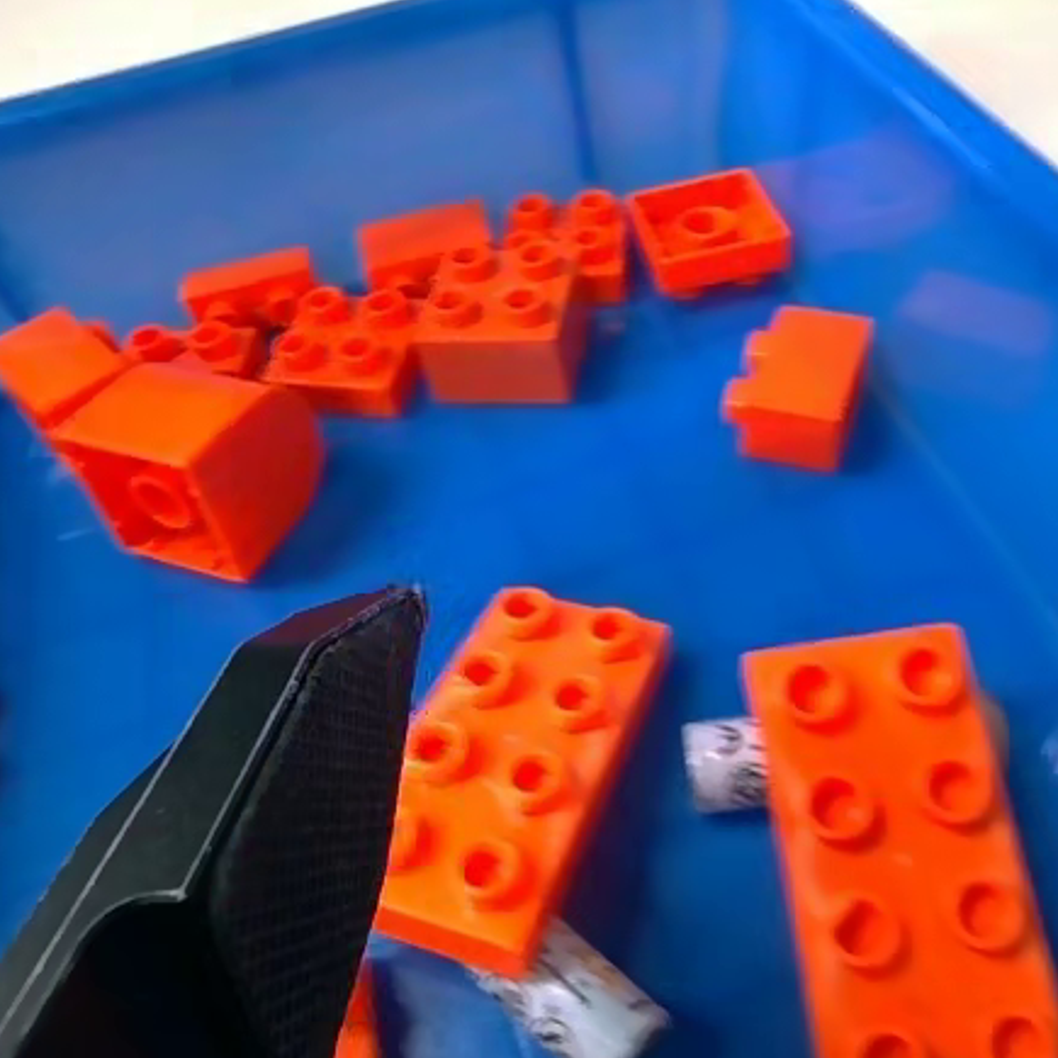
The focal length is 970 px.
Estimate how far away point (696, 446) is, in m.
0.194
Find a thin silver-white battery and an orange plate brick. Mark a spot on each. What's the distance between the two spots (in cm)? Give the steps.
Thin silver-white battery: pixel (580, 1005), depth: about 12.2 cm
Orange plate brick: pixel (930, 981), depth: about 11.8 cm
Difference across the image: about 4.4 cm
Depth difference = 12.2 - 11.8 = 0.4 cm
Total distance = sqrt(difference across the image^2 + depth difference^2) = sqrt(4.4^2 + 0.4^2) = 4.4 cm
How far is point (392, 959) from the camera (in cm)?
13.5
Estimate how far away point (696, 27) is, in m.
0.226
